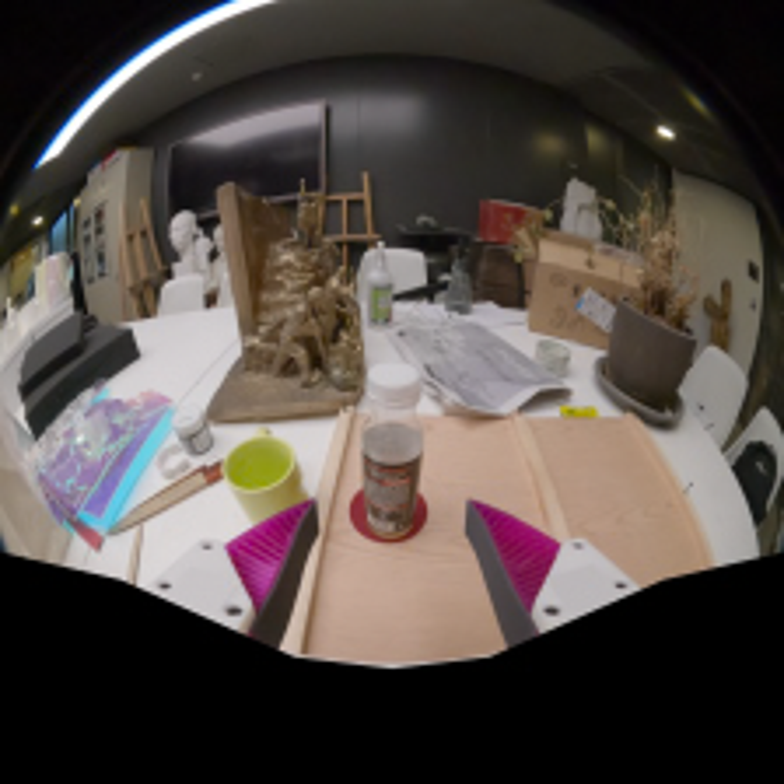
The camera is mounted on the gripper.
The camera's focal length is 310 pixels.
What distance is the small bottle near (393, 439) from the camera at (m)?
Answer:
The small bottle near (393, 439) sits about 0.234 m away.
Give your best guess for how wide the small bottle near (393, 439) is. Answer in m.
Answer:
It measures about 0.045 m.
